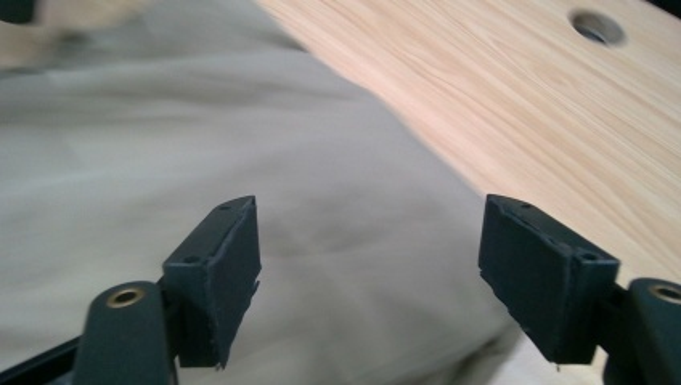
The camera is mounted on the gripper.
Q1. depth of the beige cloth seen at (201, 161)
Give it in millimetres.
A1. 195 millimetres.

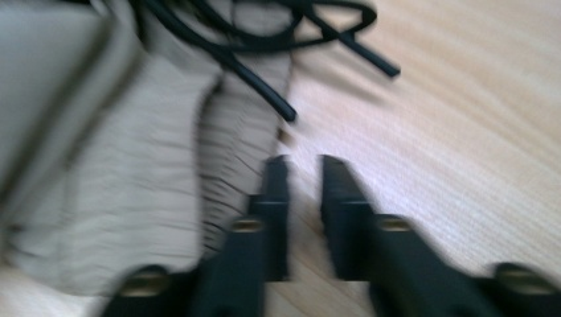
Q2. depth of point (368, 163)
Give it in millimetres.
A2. 127 millimetres.

